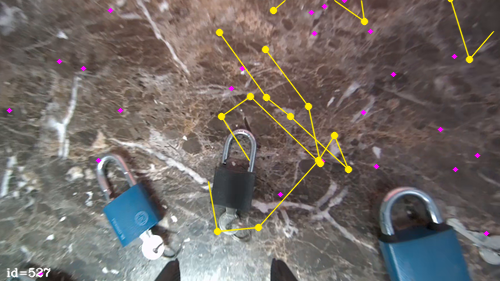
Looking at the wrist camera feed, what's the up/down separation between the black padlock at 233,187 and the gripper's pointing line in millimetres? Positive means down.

-5

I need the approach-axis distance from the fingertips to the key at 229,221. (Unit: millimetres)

54

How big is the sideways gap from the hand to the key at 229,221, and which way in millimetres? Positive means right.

6

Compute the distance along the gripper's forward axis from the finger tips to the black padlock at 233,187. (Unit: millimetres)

62

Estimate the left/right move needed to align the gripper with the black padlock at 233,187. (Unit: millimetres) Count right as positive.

9

